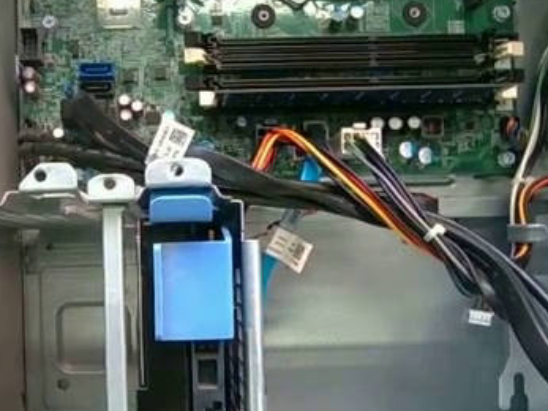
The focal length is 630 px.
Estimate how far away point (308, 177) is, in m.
0.27
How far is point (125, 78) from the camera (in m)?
0.30
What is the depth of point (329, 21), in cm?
30.7
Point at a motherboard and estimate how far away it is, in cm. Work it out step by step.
Position in the image: (329, 2)
Endpoints: (19, 22), (514, 22)
Span in pixels = 514 − 19 = 495 px
Real span ≈ 24.5 cm
Distance from the camera = focal length × real span / span in pixels = 630 × 24.5 / 495 = 31.2 cm
